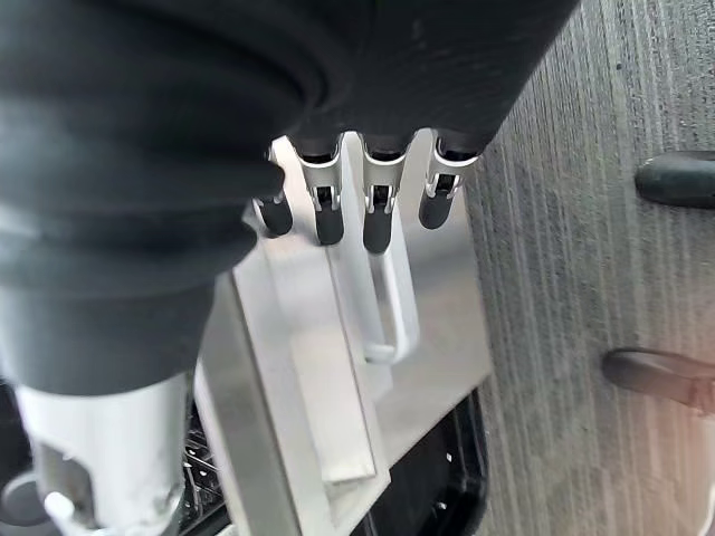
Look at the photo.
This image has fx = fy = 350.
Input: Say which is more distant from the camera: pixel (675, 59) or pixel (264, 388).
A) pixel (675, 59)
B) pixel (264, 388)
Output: A
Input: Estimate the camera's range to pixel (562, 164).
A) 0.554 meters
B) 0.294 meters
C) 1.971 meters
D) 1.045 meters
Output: A
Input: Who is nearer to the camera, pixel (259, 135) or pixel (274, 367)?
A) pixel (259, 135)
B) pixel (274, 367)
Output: A
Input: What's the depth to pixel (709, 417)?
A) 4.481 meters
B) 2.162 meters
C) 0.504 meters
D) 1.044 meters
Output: C
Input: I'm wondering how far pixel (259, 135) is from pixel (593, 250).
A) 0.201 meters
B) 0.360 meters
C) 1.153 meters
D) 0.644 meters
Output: D
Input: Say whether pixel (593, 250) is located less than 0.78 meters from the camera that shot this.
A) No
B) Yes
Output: B
